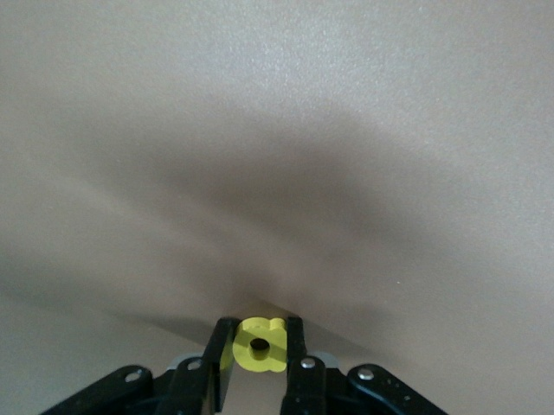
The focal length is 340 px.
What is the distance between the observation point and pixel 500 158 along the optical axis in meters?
0.130

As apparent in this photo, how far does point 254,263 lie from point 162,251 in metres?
0.041

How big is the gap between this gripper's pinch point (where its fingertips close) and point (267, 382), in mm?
23

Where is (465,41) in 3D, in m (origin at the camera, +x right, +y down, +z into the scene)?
(0.066, -0.061, 0.119)

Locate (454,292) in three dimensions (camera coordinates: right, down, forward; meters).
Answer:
(0.077, 0.036, 0.147)

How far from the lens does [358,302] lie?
150 millimetres

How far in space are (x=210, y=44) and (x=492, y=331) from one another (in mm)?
171

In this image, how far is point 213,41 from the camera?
0.401 ft

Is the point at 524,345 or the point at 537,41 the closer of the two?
the point at 537,41

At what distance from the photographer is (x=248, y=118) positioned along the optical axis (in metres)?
0.130

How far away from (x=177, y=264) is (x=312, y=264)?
5.9 centimetres

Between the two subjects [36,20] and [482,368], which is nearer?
[36,20]

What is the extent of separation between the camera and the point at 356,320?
0.501ft

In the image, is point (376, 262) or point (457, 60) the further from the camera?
point (376, 262)

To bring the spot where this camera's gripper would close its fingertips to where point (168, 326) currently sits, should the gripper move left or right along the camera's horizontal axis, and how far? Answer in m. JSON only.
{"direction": "left", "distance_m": 0.042}

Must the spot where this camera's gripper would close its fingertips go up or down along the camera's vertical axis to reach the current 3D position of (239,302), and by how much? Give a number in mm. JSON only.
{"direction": "up", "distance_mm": 21}

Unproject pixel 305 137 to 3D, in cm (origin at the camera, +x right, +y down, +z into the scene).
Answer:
(1.0, -2.9, 13.1)

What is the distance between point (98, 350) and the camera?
0.538ft

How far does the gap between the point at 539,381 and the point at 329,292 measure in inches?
4.35

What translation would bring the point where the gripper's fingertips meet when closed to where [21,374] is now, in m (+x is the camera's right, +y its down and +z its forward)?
(-0.122, 0.021, 0.006)

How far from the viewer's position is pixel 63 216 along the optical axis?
0.474 ft

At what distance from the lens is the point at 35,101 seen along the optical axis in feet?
0.430

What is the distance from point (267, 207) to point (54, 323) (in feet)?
0.394

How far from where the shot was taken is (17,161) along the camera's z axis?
13.8 cm

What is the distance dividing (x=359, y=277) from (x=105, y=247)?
0.371ft
